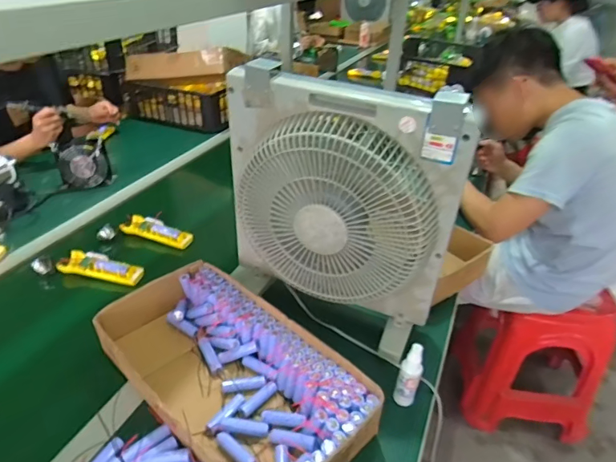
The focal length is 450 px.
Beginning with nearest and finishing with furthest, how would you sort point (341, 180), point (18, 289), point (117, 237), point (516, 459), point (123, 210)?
point (341, 180) < point (18, 289) < point (117, 237) < point (516, 459) < point (123, 210)

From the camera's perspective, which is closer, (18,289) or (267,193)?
(267,193)

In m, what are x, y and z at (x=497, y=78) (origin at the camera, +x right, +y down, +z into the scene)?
(0.528, -0.425, 1.249)

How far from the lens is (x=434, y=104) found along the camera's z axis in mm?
576

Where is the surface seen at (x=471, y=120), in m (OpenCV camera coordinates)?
(0.203, -0.137, 0.558)

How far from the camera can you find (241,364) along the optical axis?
725mm

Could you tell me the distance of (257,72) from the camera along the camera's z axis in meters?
0.640

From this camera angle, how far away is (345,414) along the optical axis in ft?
1.938

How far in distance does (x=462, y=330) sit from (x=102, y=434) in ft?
4.303

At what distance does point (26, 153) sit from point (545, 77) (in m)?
1.443

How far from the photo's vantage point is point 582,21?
7.288 ft

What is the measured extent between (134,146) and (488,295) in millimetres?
1356

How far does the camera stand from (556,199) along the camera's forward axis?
41.96 inches

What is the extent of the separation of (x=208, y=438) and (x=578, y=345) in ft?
4.034

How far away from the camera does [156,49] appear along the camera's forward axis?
1.874 metres

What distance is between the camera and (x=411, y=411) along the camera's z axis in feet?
2.303

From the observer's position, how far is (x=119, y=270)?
889mm

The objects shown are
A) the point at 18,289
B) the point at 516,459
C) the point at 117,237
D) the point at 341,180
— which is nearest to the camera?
the point at 341,180

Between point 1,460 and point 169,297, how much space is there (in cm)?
42.6

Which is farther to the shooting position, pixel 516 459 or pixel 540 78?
pixel 516 459

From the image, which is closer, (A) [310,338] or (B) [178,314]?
(A) [310,338]

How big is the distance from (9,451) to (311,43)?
2490 millimetres

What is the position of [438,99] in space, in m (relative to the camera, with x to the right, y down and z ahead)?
(0.166, -0.167, 0.571)
